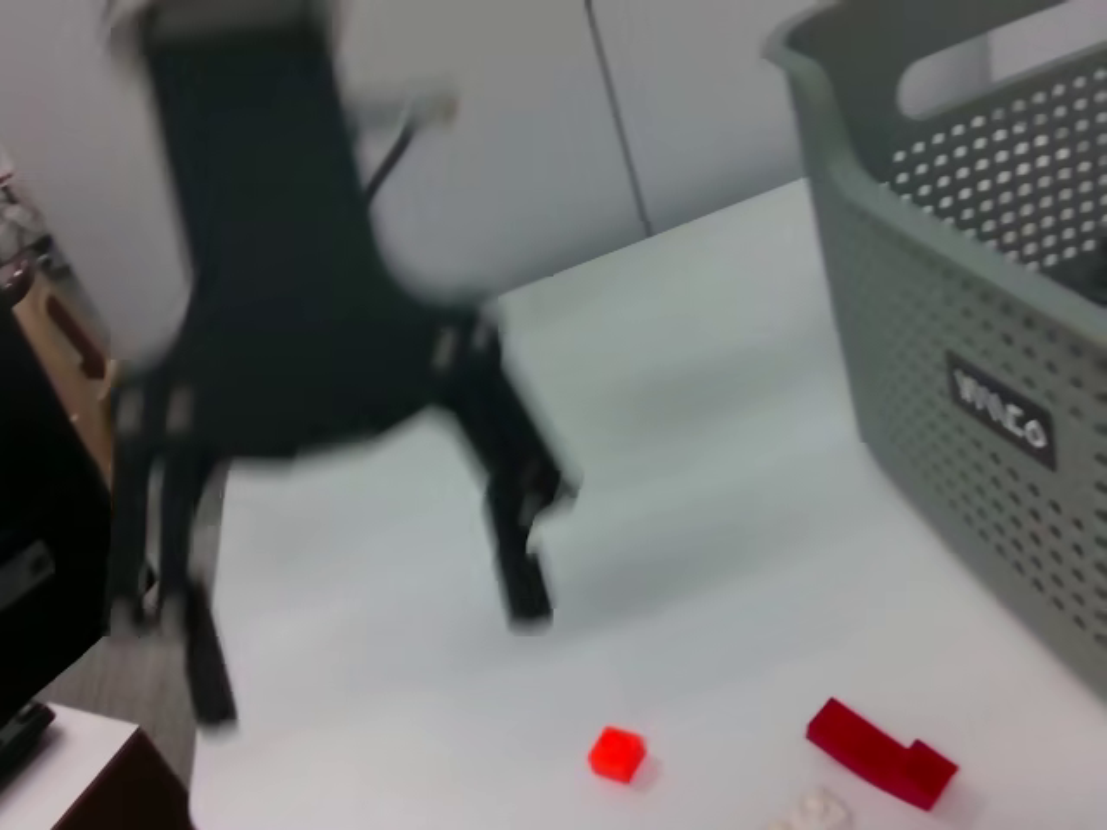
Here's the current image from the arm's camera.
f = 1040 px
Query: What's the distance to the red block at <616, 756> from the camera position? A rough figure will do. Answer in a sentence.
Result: The z-distance from the camera to the red block at <616, 756> is 39cm.
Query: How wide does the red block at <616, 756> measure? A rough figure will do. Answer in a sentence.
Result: The span of the red block at <616, 756> from edge to edge is 2cm.
